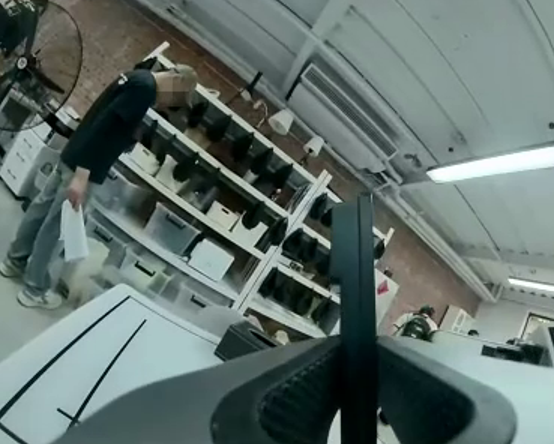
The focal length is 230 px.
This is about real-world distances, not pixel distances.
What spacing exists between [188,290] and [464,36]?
9.658 feet

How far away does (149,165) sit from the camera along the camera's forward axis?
1.957 metres

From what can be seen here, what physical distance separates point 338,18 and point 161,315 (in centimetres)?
236.9

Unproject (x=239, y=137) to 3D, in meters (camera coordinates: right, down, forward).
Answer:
(-0.358, -0.752, 2.049)

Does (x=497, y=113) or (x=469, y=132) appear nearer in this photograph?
(x=497, y=113)

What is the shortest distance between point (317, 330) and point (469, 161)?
229.9cm

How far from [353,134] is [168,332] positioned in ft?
8.199

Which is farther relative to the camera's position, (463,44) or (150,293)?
(150,293)

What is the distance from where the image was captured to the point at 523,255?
2.037 metres

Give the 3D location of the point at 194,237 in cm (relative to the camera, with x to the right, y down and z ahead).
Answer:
(-73.2, 13.6, 208.0)

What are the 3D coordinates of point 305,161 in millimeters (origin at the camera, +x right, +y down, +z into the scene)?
(271, -622, 2278)

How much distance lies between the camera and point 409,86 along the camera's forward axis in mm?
1676

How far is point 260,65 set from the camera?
9.145 feet

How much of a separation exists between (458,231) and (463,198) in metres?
1.038

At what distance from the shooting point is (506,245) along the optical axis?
2.269 metres

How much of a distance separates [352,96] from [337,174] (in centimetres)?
109.9

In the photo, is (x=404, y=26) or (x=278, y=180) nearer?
(x=404, y=26)

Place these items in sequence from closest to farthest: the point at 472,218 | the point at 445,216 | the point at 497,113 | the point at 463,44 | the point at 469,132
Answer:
the point at 463,44
the point at 497,113
the point at 469,132
the point at 472,218
the point at 445,216

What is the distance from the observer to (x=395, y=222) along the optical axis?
3.209 meters

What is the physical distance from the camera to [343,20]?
62.09 inches

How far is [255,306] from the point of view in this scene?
2.144m

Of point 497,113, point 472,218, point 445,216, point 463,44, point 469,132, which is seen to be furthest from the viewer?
point 445,216

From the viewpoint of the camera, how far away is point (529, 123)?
0.971 m
